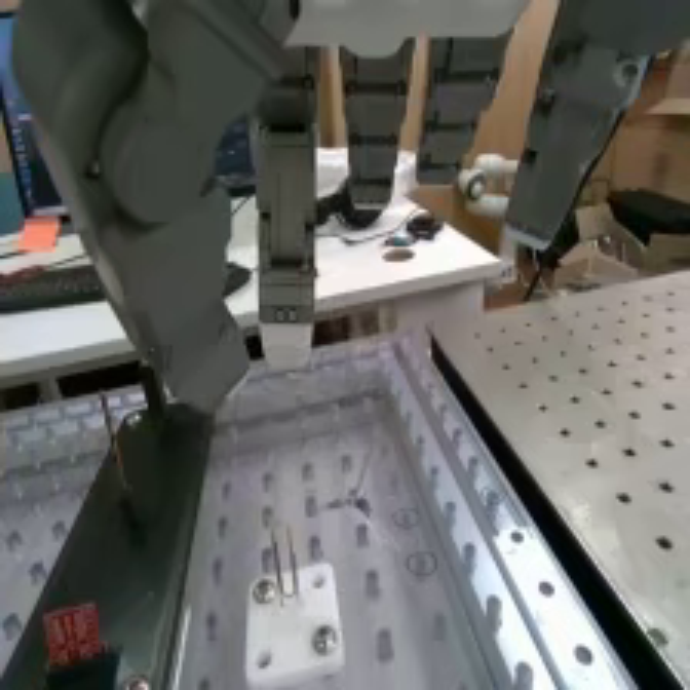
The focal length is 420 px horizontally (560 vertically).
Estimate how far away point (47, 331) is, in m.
0.674
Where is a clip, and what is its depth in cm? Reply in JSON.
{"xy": [294, 565], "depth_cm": 19.9}
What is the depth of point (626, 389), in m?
0.295
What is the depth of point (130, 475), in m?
0.264
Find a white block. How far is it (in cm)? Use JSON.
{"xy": [294, 629], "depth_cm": 17.8}
